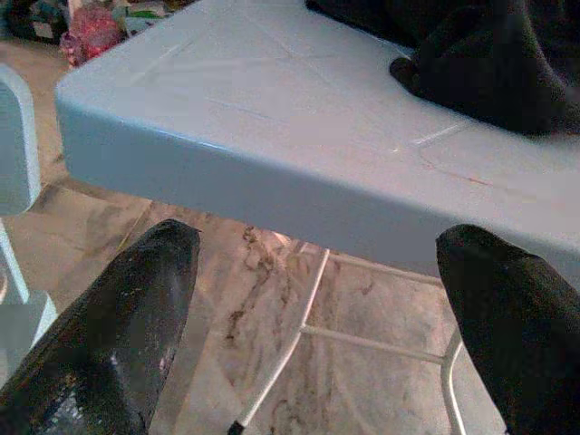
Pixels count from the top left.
Q1. Which is farther from the spot the photo was taken from, point (x=570, y=55) or point (x=325, y=212)?
A1. point (x=570, y=55)

Q2. What's the camera depth reading for point (x=168, y=406)? Report lengths in millimetres. Digits only.
A2. 777

Q3. How much distance separates the camera from point (x=233, y=259)? Report lengths in millimetres. Digits only.
A3. 1062

Q4. camera to point (x=529, y=366) distance pls
Report lengths in millimetres. Digits only.
A4. 66

Q5. how far away is point (x=140, y=183) from the camera in this shot
Report lengths in millimetres. Digits only.
A5. 181

